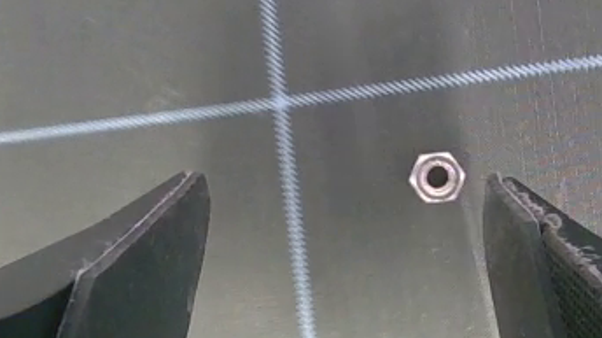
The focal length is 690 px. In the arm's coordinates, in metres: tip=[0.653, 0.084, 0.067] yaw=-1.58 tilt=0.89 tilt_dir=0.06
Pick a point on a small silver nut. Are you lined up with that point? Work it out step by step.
Small silver nut: pixel (434, 177)
Spot straight below the gripper: (357, 175)
Error right in the image ≈ 0.021 m
Error up in the image ≈ 0.000 m
Image right, in the arm's axes = (cos(yaw), sin(yaw)) = (cos(-1.58), sin(-1.58)) = (-0.009, -1.000)
Image up, in the arm's axes = (-sin(yaw), cos(yaw)) = (1.000, -0.009)
Move = error right × image right + error up × image up = 0.021 × (-0.009, -1.000) + 0.000 × (1.000, -0.009) = (0.000, -0.021) m
New position = tip + move = (0.653, 0.084) + (0.000, -0.021) = (0.653, 0.063) m
Length of the move = √(0.000² + (-0.021)²) = 0.021 m
Lined up (within 0.02 m)? 0.021 ≥ 0.02, so no
